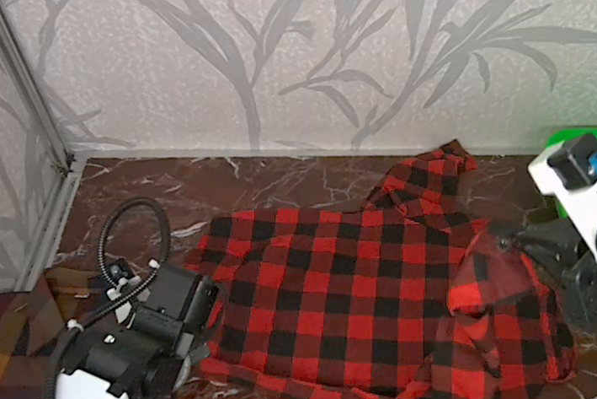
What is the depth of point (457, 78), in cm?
116.4
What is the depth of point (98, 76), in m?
1.144
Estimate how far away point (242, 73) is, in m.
1.147
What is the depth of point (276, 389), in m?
0.852
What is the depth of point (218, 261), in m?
1.064
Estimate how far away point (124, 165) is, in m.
1.242
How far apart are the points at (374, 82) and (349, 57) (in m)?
0.072
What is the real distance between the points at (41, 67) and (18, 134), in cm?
13.3
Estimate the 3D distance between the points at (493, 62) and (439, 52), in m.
0.103
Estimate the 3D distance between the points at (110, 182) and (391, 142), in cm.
56.4
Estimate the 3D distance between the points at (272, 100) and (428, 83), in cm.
29.9
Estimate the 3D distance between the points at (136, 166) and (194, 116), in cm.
15.4
